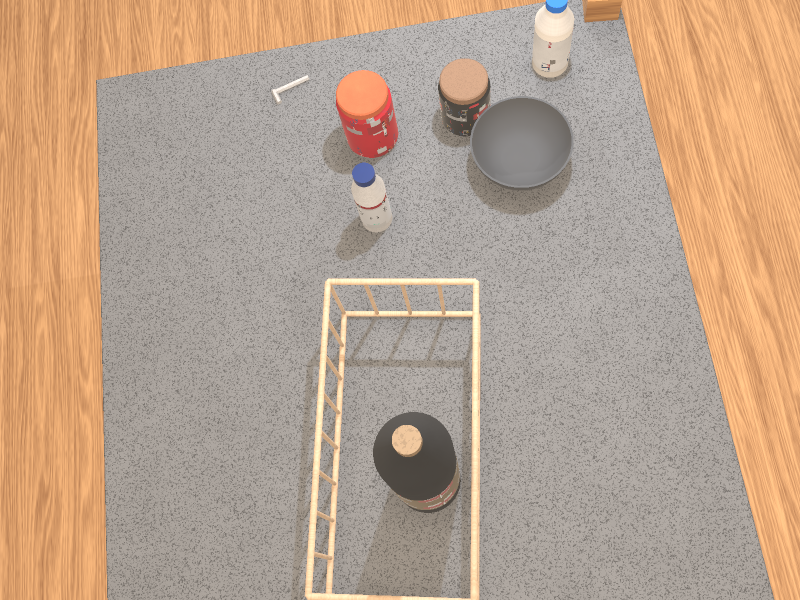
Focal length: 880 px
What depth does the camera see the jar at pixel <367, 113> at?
122 cm
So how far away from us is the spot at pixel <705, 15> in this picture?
241 cm
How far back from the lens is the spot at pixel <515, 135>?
132 cm
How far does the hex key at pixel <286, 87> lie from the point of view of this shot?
139 cm
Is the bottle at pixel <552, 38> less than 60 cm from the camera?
no
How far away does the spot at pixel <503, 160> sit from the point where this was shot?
131 cm
